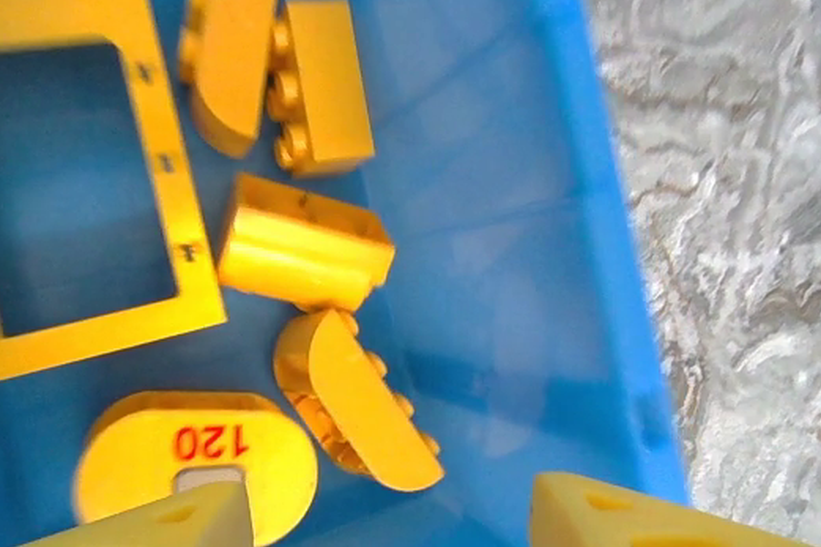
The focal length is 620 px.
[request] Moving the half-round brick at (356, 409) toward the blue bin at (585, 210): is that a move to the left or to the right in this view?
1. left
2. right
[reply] 2
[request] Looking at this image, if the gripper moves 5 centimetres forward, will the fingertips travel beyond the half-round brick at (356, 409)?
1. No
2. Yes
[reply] 1
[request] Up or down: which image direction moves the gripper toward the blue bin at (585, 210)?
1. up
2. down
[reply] 1
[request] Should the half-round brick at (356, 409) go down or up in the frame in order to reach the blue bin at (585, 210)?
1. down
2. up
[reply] 2
